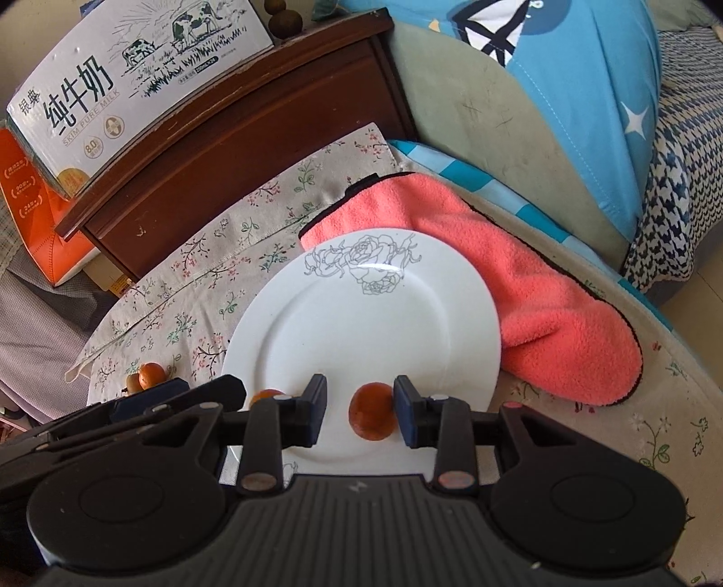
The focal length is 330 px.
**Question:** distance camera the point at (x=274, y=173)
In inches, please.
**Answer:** 15.6 inches

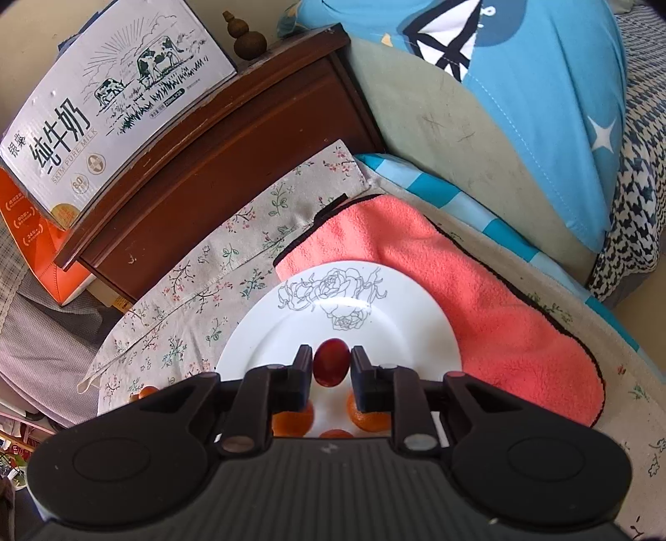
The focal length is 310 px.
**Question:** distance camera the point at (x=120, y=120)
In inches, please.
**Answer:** 11.8 inches

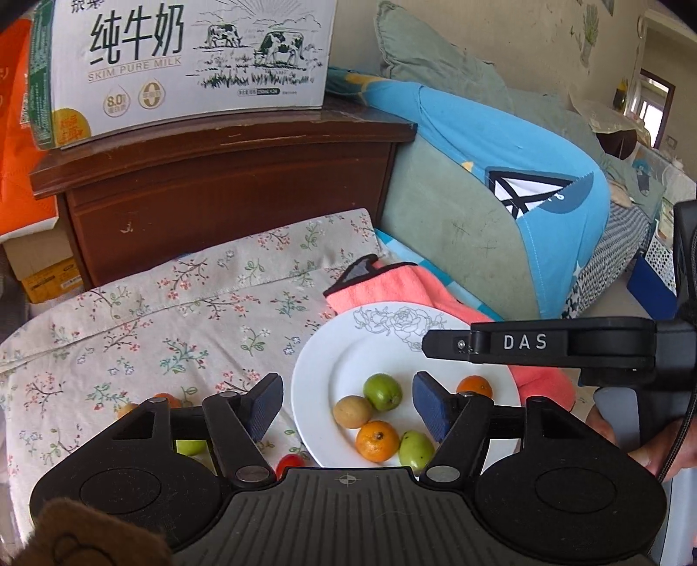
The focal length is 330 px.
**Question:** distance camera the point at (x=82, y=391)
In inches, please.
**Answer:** 8.7 inches

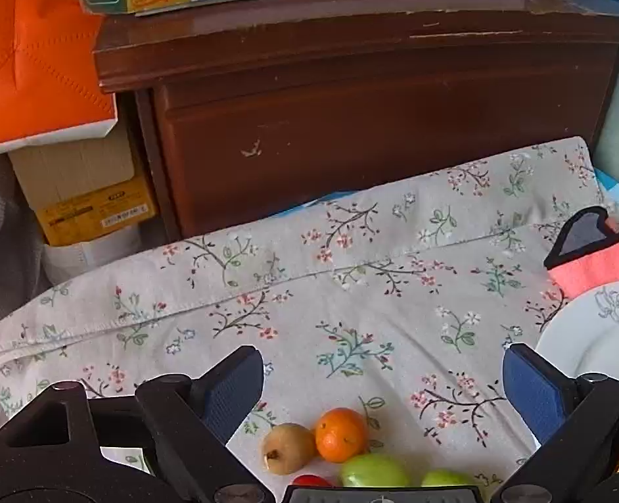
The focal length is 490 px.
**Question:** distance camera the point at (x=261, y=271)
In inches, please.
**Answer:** 13.9 inches

